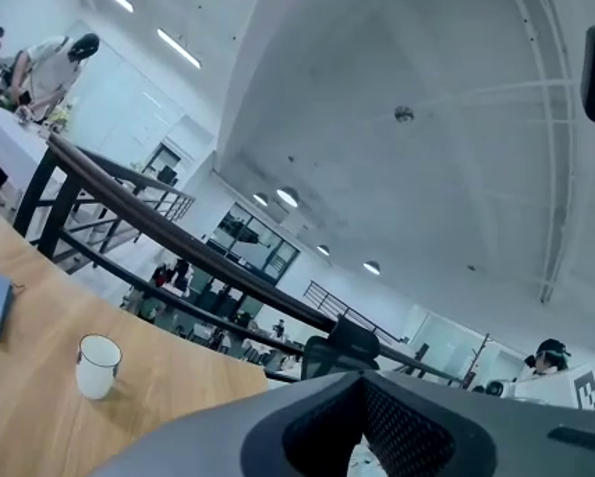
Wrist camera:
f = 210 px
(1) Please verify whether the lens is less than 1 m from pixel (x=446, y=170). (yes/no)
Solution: no
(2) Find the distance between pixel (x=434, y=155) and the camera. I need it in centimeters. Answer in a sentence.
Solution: In camera coordinates, pixel (x=434, y=155) has a depth of 238.3 cm.
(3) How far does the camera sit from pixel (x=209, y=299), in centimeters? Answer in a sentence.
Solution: From the viewpoint of this photo, pixel (x=209, y=299) is 650.8 cm away.
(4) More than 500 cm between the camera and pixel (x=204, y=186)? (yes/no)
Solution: yes
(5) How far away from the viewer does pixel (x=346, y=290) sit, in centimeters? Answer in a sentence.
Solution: In camera coordinates, pixel (x=346, y=290) has a depth of 607.3 cm.
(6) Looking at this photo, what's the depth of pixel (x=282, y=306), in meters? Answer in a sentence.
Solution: The range from the camera to pixel (x=282, y=306) is 0.894 m.
